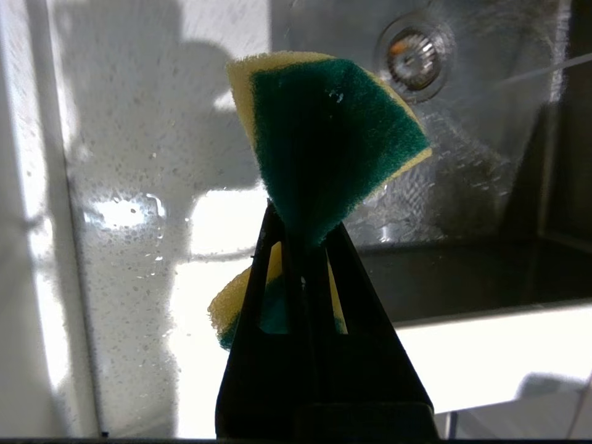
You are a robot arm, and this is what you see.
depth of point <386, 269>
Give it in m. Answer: 0.518 m
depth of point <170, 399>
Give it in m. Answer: 0.336 m
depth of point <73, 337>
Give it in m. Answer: 0.279 m
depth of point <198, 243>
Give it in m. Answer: 0.321 m
